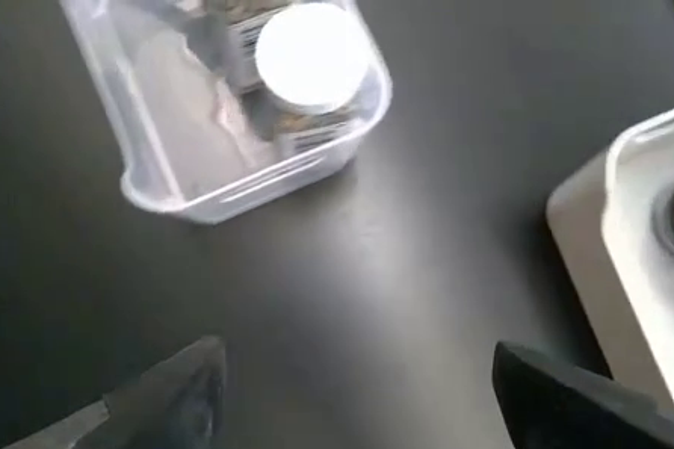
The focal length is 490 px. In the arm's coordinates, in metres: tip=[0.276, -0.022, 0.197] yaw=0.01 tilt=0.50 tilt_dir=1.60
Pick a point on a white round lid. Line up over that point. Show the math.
White round lid: at (312, 44)
Going straight down, the gripper lands at: (333, 349)
Error right in the image ≈ -0.013 m
Error up in the image ≈ 0.128 m
Image right, in the arm's axes = (cos(yaw), sin(yaw)) = (cos(0.01), sin(0.01)) = (1.000, 0.010)
Image up, in the arm's axes = (-sin(yaw), cos(yaw)) = (-0.010, 1.000)
Move = error right × image right + error up × image up = -0.013 × (1.000, 0.010) + 0.128 × (-0.010, 1.000) = (-0.014, 0.128) m
New position = tip + move = (0.276, -0.022) + (-0.014, 0.128) = (0.262, 0.106) m
Distance to move = √((-0.014)² + 0.128²) = 0.129 m
Lined up before moving (within 0.02 m)? 0.129 ≥ 0.02, so no
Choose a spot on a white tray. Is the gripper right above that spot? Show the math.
White tray: at (647, 349)
Going straight down, the gripper lands at: (333, 349)
Error right in the image ≈ 0.162 m
Error up in the image ≈ 0.000 m
Image right, in the arm's axes = (cos(yaw), sin(yaw)) = (cos(0.01), sin(0.01)) = (1.000, 0.010)
Image up, in the arm's axes = (-sin(yaw), cos(yaw)) = (-0.010, 1.000)
Move = error right × image right + error up × image up = 0.162 × (1.000, 0.010) + 0.000 × (-0.010, 1.000) = (0.162, 0.002) m
New position = tip + move = (0.276, -0.022) + (0.162, 0.002) = (0.438, -0.020) m
Distance to move = √(0.162² + 0.002²) = 0.162 m
Lined up (within 0.02 m)? 0.162 ≥ 0.02, so no
